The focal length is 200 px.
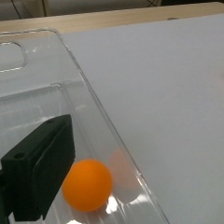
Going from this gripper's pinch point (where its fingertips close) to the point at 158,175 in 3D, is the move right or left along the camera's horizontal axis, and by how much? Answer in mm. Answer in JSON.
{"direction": "right", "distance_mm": 25}

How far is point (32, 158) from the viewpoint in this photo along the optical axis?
66 mm

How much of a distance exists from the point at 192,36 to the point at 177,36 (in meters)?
0.036

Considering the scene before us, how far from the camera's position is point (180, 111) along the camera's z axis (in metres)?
0.263

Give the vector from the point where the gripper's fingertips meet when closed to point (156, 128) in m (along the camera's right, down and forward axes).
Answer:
(0.032, 0.012, 0.132)

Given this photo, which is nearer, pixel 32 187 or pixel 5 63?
pixel 32 187

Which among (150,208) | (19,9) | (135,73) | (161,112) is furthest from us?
(19,9)

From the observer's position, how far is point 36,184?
2.66 inches

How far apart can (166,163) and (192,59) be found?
215 millimetres

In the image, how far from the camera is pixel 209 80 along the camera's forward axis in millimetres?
311

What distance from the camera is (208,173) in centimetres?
21.0

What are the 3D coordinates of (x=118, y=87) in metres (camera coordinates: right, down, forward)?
(0.009, -0.034, 0.283)

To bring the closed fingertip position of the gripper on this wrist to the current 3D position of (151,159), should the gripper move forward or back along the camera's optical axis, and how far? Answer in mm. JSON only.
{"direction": "forward", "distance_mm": 104}

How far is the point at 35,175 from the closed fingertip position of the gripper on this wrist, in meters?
0.066

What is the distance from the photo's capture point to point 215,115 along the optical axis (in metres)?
0.264

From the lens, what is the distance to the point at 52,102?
0.257 meters

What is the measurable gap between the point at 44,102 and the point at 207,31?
0.368m

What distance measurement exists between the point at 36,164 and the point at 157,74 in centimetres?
27.0

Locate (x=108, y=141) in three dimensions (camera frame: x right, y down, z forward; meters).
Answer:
(-0.002, 0.023, 0.162)

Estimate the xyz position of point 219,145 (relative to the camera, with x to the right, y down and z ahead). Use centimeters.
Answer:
(13.2, 4.1, 23.4)

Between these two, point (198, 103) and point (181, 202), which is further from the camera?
point (198, 103)

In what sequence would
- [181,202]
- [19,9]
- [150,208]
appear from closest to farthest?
1. [150,208]
2. [181,202]
3. [19,9]

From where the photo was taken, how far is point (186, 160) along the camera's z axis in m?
0.218

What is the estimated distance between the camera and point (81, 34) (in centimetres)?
36.1

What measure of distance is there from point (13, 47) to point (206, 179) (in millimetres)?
242

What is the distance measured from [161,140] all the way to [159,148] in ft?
0.041

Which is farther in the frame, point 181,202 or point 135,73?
point 135,73
